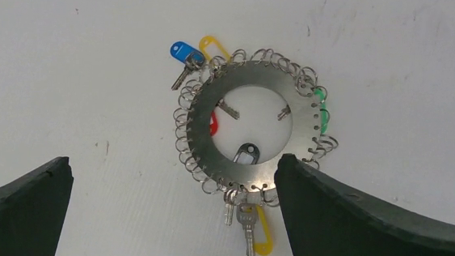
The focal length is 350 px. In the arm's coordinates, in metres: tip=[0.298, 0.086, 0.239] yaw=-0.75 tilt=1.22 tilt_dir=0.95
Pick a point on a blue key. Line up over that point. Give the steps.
Blue key: at (182, 49)
Spot straight below the gripper: (250, 205)
Error right in the image ≈ -0.068 m
Error up in the image ≈ 0.185 m
Image right, in the arm's axes = (cos(yaw), sin(yaw)) = (cos(-0.75), sin(-0.75)) = (0.732, -0.682)
Image up, in the arm's axes = (-sin(yaw), cos(yaw)) = (0.682, 0.732)
Move = error right × image right + error up × image up = -0.068 × (0.732, -0.682) + 0.185 × (0.682, 0.732) = (0.076, 0.182) m
Goal = tip + move = (0.298, 0.086) + (0.076, 0.182) = (0.374, 0.268) m
Distance to move = √(0.076² + 0.182²) = 0.197 m
Lined up before the move (within 0.02 m)? 0.197 ≥ 0.02, so no
